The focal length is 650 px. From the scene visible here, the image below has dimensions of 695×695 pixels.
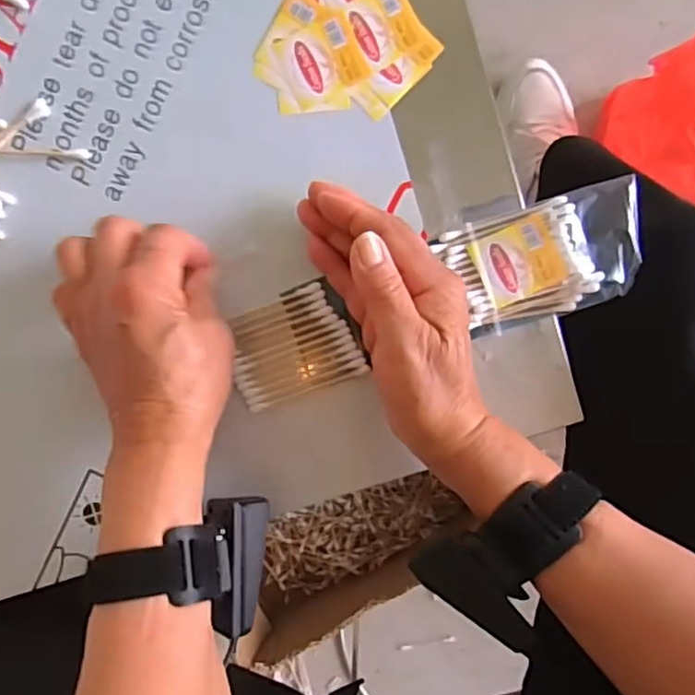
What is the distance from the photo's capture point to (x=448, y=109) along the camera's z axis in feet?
1.21

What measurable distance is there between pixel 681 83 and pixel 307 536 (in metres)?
0.62

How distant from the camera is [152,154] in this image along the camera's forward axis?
379 mm

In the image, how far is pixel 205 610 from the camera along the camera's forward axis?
29.5 centimetres

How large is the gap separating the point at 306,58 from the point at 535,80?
0.48 metres

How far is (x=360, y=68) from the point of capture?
37.0cm

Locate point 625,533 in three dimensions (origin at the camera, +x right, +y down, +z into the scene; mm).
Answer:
(128, 86, 288)

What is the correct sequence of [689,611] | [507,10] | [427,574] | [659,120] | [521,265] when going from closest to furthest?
[689,611]
[427,574]
[521,265]
[659,120]
[507,10]

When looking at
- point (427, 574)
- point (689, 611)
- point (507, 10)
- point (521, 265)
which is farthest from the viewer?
point (507, 10)

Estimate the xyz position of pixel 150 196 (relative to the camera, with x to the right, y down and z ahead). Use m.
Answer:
(-0.111, -0.084, 0.379)

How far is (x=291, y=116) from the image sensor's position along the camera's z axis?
1.227ft

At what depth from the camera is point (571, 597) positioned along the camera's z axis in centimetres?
29.1

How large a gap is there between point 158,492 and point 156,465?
13mm

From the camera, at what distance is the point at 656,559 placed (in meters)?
0.28

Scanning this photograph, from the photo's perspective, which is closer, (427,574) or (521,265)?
(427,574)

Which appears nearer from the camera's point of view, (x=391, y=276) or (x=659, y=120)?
(x=391, y=276)

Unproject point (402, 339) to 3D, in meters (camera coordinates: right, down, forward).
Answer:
(0.026, -0.003, 0.298)

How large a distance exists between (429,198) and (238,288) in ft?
0.40

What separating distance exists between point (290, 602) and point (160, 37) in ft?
2.20

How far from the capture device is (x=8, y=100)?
379 mm

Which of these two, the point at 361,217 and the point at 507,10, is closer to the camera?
the point at 361,217

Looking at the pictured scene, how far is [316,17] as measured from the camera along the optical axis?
370mm

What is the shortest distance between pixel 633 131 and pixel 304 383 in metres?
0.47
